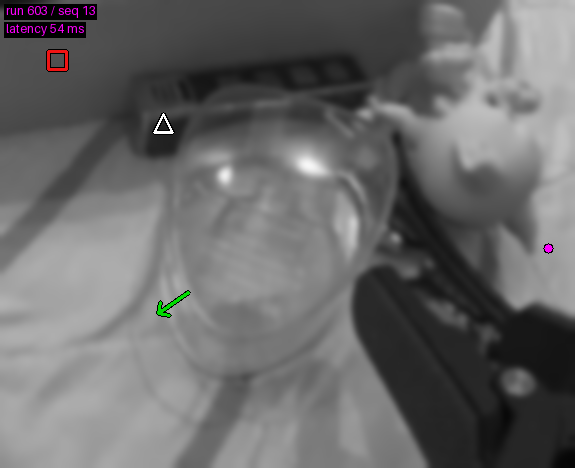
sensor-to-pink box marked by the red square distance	120 millimetres
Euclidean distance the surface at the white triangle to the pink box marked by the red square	34 millimetres
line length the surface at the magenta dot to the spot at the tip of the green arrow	137 millimetres
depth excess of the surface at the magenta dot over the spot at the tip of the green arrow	51 millimetres
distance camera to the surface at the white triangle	138 millimetres
